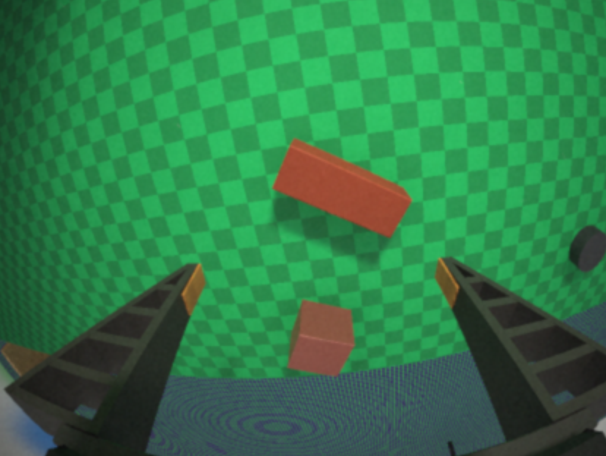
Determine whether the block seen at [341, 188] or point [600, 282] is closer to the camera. The block seen at [341, 188].
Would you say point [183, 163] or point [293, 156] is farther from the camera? Point [183, 163].
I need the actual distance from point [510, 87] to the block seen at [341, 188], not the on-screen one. 5.4 inches.
